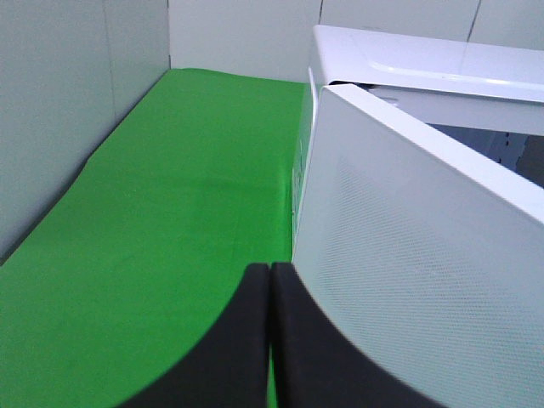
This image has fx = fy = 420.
Camera distance of the microwave door @ (425, 281)? Roughly is fine.
Answer:
Approx. 23 centimetres
the surface at (61, 354) vs the surface at (365, 133), which is further away
Answer:
The surface at (61, 354)
Depth estimate for the surface at (467, 275), please. Roughly is fine.
Answer:
Approx. 20 centimetres
Range to the surface at (135, 106)? Roughly is fine.
Answer:
Approx. 80 centimetres
